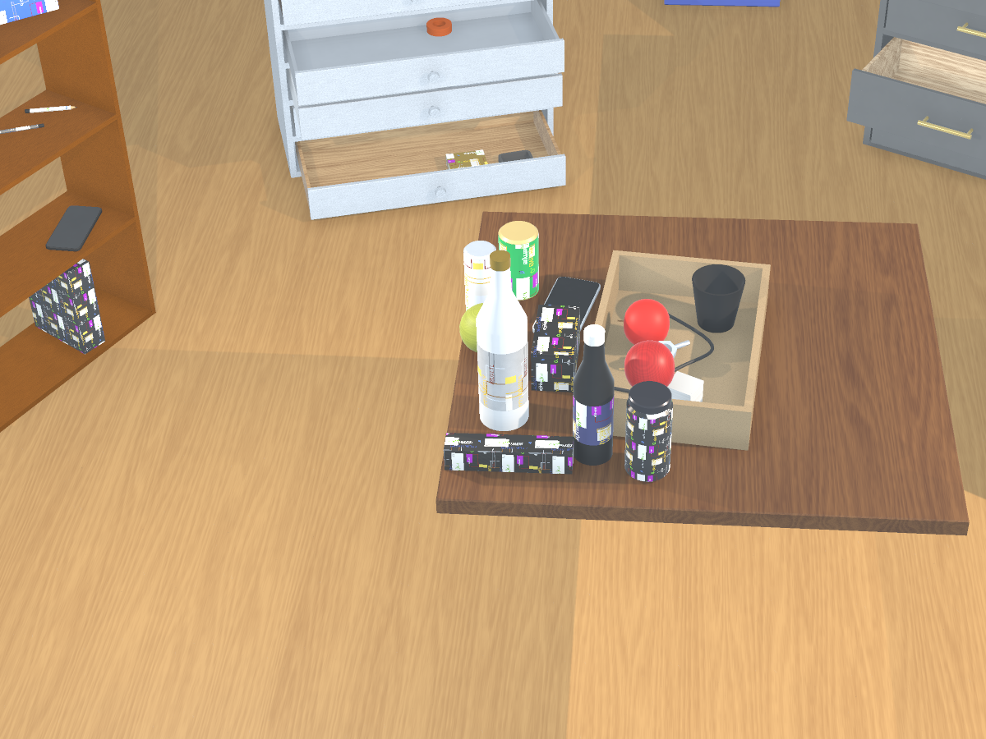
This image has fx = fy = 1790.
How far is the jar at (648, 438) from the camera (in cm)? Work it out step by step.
Physical span ≈ 15.4 cm
Endpoints: (647, 481), (650, 381)
Span in the image = √((650 - 647)² + (481 - 381)²) = 100 px
Depth = focal length · physical span / span in the image = 1790 · 15.4 / 100 = 275.7 cm
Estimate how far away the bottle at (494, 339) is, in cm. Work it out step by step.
Physical span ≈ 7.5 cm
Endpoints: (476, 340), (527, 339)
Span in the image = √((527 - 476)² + (340 - 339)²) = 51 px
Depth = focal length · physical span / span in the image = 1790 · 7.5 / 51 = 263.2 cm
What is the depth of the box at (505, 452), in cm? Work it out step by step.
Physical span ≈ 19.1 cm
Endpoints: (443, 451), (572, 455)
Span in the image = √((572 - 443)² + (455 - 451)²) = 129 px
Depth = focal length · physical span / span in the image = 1790 · 19.1 / 129 = 265.0 cm
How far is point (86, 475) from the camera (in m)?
3.600
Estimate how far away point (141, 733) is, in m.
3.079
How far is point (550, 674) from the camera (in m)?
3.161
